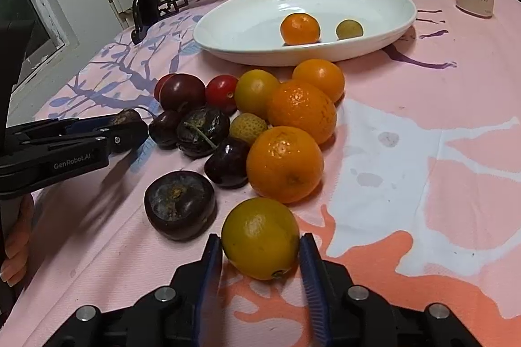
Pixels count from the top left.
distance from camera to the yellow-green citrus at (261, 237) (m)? 0.113 m
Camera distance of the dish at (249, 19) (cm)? 33.5 cm
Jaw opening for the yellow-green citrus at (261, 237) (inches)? 1.4 in
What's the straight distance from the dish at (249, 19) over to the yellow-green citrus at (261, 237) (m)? 0.324 m
